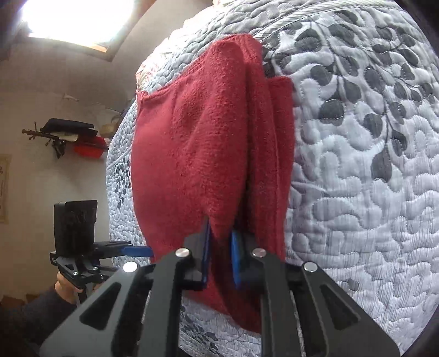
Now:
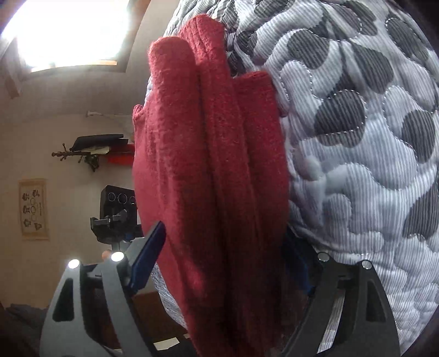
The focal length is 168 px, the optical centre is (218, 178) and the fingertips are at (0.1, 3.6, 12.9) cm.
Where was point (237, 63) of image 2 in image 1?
[269, 70]
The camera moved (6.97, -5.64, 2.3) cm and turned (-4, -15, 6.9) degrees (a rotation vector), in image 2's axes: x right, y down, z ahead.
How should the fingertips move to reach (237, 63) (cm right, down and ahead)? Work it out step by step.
Same point in image 1: (269, 70)
Lens distortion: too large to triangulate
Depth by eye ~ 11.3 cm
Right of the camera ~ 1.6 cm
Down from the camera ~ -9.4 cm
Offset = (right, down, depth) - fingertips = (1.6, -9.4, 11.3) - (0.1, 3.6, 12.9) = (1.5, -13.0, -1.6) cm
Is that point where the fingertips would close? no
